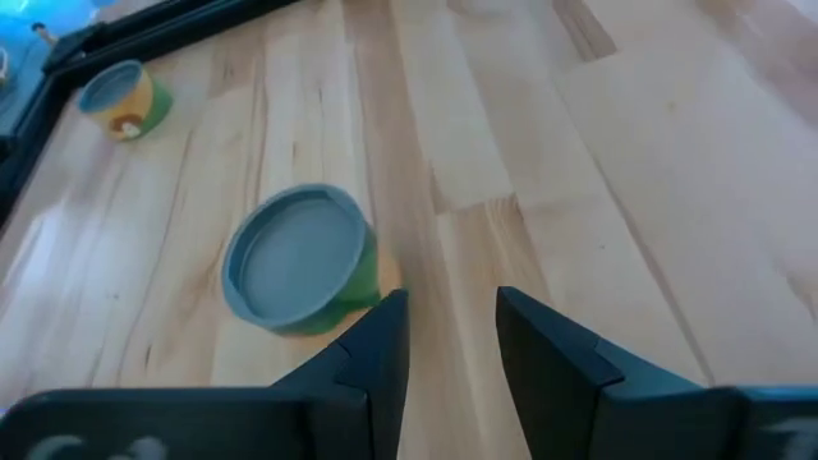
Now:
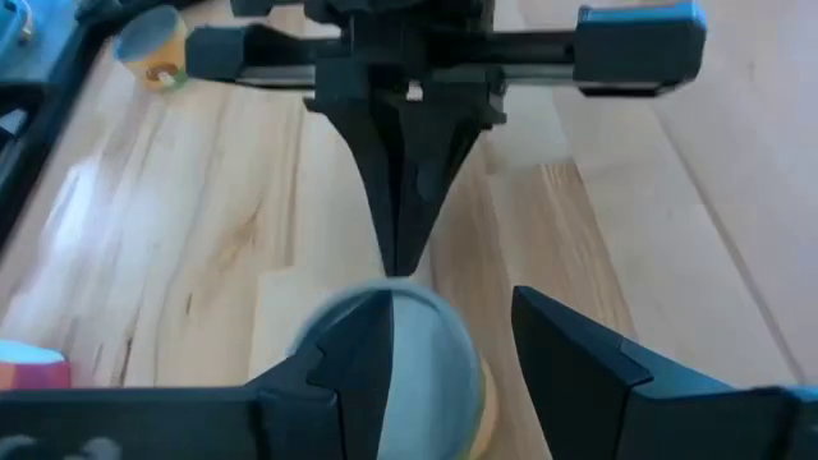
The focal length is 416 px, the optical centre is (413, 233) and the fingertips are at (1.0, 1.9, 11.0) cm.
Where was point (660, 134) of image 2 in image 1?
[593, 171]
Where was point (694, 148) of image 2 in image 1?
[624, 184]
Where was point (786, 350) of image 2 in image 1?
[703, 362]
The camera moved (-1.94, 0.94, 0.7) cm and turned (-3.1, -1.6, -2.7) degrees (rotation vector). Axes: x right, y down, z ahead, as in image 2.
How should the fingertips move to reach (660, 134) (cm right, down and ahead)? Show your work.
Same point in image 1: (593, 171)
Lens distortion: small
Without the rotation = (593, 171) rotated by (3.1, 1.6, 2.7) degrees = (612, 156)
Disparity in x = 612 − 660 = -48 px
Pixels from centre = 612 − 413 = 199 px
Depth = (focal length × move right − pixels from centre × move ahead) ÷ disparity = (416 × (-1.94) − 199 × 0.7) ÷ (-48) = (-807.04 − 139.3) ÷ (-48) = -946.34 ÷ (-48) = 19.7 cm
Right of the camera ≈ 11.8 cm
Down from the camera ≈ -4.8 cm
From the fingertips = (right, down, depth) − fingertips = (11.8, -4.8, 19.7) − (1.0, 1.9, 11.0) = (10.8, -6.7, 8.7) cm
Would the fingertips close on that exact spot? no
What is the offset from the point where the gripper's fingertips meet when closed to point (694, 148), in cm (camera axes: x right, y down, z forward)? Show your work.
Same point in image 1: (624, 184)
Lens distortion: small
Without the rotation = (624, 184) rotated by (3.1, 1.6, 2.7) degrees = (643, 171)
Disparity in x = 643 − 694 = -51 px
Pixels from centre = 643 − 413 = 230 px
Depth = (focal length × move right − pixels from centre × move ahead) ÷ disparity = (416 × (-1.94) − 230 × 0.7) ÷ (-51) = (-807.04 − 161) ÷ (-51) = -968.04 ÷ (-51) = 19.0 cm
Right of the camera ≈ 13.0 cm
Down from the camera ≈ -3.9 cm
From the fingertips = (right, down, depth) − fingertips = (13.0, -3.9, 19.0) − (1.0, 1.9, 11.0) = (12.0, -5.8, 8.0) cm
Would the fingertips close on that exact spot? no
